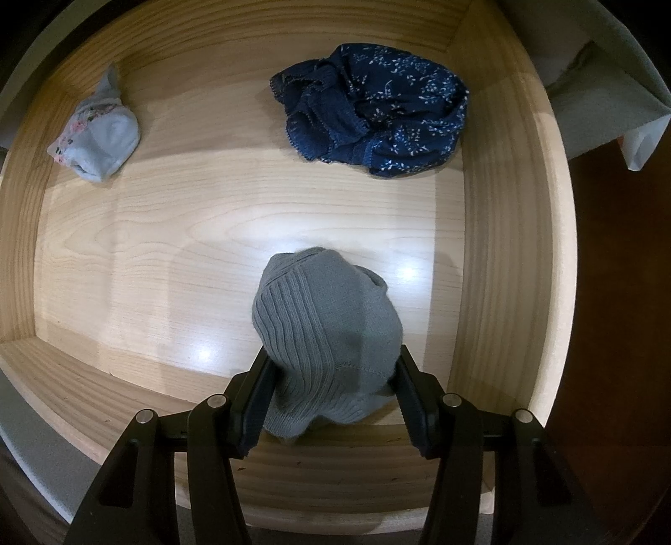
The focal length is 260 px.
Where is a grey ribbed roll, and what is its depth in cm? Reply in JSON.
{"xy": [325, 318], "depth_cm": 8.4}
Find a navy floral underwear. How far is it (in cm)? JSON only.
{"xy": [388, 110], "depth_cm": 8.4}
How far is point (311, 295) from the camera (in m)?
0.085
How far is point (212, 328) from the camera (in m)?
0.123
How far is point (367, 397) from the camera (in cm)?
8.6
